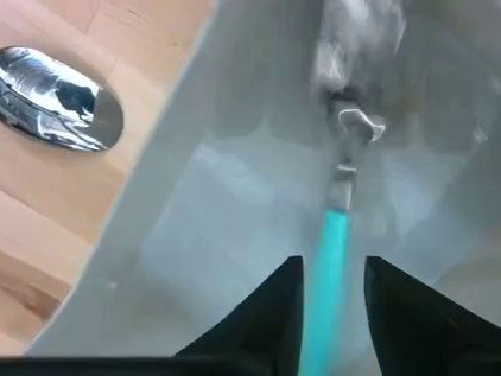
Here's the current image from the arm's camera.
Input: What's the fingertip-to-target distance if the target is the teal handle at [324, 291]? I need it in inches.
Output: About 2.8 inches.
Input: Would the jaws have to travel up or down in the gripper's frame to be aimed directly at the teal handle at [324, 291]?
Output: Down.
